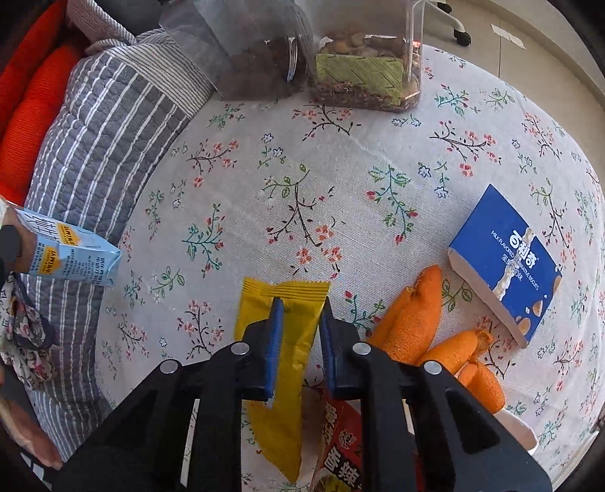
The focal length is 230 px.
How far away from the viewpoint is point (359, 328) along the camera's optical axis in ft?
0.44

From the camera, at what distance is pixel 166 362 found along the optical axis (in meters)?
0.07

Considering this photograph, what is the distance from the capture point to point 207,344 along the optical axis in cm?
15.8

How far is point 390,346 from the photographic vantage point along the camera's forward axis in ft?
0.34

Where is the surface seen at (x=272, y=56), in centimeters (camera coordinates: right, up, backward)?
(-2.4, 15.4, -14.1)

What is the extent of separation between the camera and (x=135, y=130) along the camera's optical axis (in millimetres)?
161

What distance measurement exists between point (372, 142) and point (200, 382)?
171 millimetres

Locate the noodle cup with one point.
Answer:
(340, 447)

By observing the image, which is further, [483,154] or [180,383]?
[483,154]

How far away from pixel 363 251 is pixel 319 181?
0.185ft

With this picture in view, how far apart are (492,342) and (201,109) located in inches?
13.05

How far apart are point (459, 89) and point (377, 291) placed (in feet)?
0.63

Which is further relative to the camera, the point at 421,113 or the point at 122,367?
the point at 122,367

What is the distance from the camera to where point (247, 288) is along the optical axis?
0.14 meters

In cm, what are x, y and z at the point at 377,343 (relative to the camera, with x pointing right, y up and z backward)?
(4.0, -5.1, -11.4)

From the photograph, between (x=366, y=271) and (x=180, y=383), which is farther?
(x=366, y=271)

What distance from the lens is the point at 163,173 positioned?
0.20m

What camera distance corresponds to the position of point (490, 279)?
9.9cm
